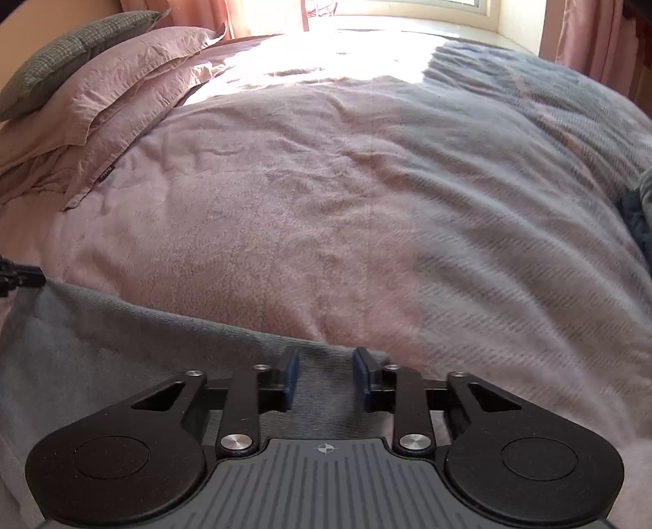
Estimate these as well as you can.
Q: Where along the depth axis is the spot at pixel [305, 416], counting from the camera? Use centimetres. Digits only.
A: 14.4
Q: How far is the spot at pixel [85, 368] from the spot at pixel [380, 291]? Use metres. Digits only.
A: 0.236
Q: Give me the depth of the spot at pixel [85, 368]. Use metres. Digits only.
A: 0.182
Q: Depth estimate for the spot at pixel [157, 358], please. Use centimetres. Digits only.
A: 18.1
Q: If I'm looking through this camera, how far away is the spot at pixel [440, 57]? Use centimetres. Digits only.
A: 46.8
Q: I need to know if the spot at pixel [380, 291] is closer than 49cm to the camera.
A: Yes.
